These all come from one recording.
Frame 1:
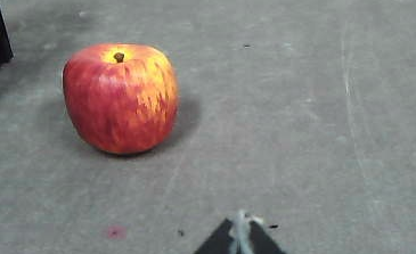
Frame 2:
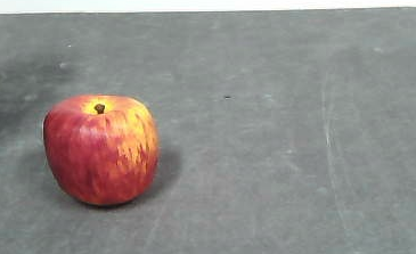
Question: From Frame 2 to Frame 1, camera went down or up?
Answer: Down

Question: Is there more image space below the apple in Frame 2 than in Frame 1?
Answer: No

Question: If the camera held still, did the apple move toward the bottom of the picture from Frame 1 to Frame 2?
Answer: Yes

